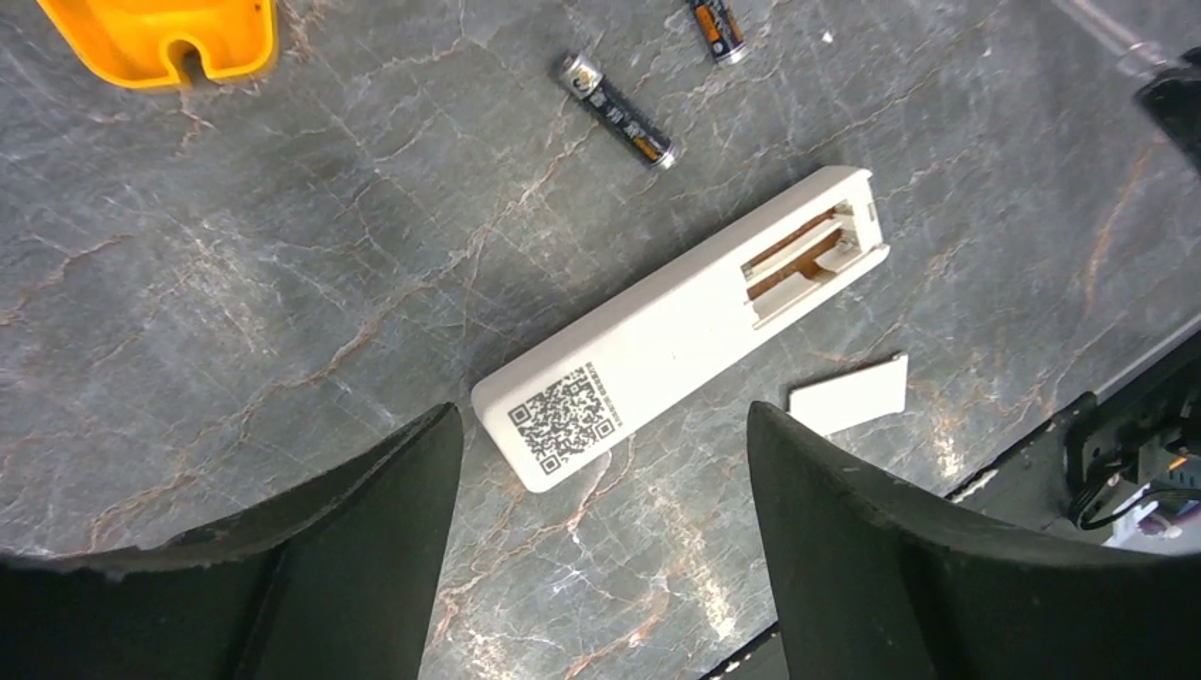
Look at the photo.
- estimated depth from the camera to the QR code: 18.1 centimeters
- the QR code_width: 2.8 centimeters
